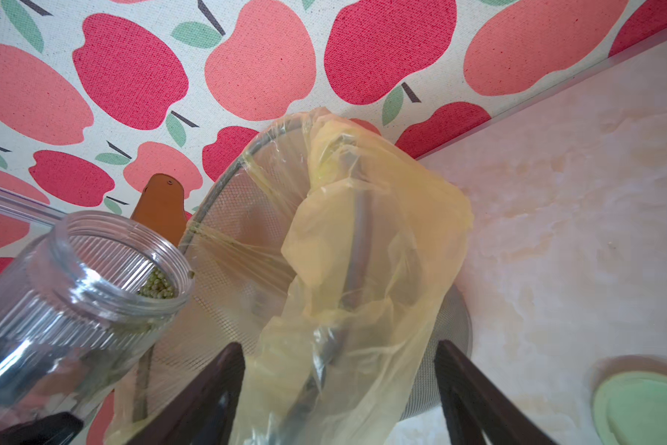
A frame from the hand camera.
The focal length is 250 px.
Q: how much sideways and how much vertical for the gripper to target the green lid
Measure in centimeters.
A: 24.1 cm to the right; 13.9 cm down
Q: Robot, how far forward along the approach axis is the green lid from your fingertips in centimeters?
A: 5.4 cm
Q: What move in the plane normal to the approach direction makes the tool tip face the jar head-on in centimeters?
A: 11.5 cm to the left; 0.0 cm up
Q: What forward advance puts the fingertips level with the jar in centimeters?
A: 1.2 cm
